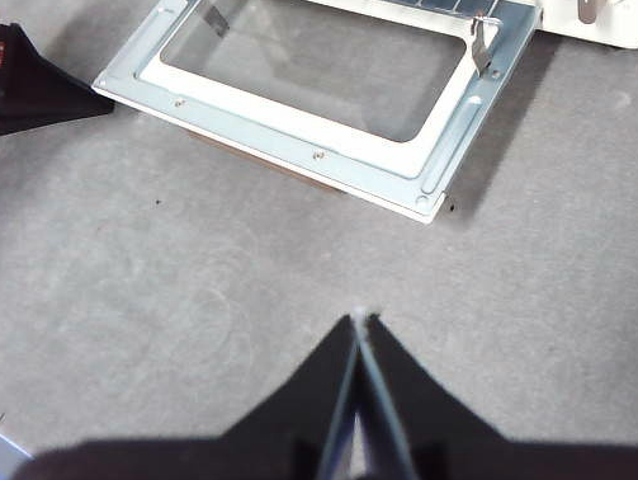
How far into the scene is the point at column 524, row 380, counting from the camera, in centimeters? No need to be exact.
Approximately 31cm.
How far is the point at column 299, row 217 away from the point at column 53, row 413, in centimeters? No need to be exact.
roughly 20cm
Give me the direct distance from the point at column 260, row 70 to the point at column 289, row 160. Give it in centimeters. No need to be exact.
approx 14cm
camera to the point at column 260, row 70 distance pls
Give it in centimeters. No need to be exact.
47cm from the camera.
